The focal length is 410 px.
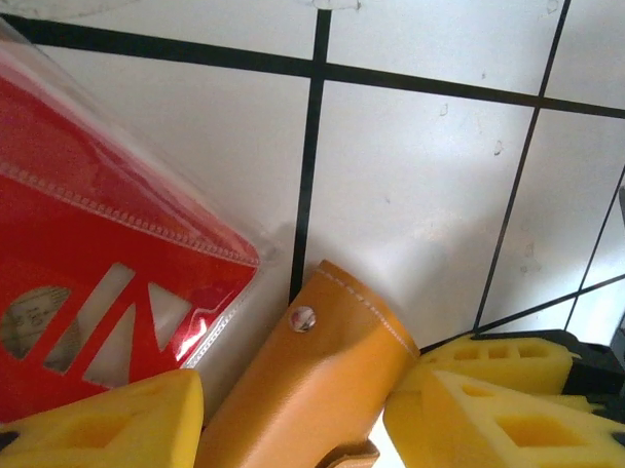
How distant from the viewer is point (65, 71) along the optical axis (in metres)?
0.070

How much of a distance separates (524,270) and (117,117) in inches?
7.18

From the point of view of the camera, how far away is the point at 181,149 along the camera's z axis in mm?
85

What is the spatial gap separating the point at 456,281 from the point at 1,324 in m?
0.146

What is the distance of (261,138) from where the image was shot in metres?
0.095

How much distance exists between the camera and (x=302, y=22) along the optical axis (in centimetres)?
9.1

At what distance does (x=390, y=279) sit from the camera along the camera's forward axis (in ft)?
0.454

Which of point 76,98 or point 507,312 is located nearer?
point 76,98

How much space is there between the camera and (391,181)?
12.3cm

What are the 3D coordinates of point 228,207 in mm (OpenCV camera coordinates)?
(-20, -6, 96)

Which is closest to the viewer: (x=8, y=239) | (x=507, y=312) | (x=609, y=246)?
(x=8, y=239)

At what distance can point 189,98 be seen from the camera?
83mm

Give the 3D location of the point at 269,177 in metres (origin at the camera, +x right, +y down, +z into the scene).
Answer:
(-0.010, -0.014, 0.100)

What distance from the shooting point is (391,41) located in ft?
0.348

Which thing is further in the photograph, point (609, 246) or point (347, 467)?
point (609, 246)

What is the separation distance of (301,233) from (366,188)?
0.024 m

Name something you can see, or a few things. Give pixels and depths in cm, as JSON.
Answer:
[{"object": "red pouch", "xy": [71, 250], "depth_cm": 7.5}]
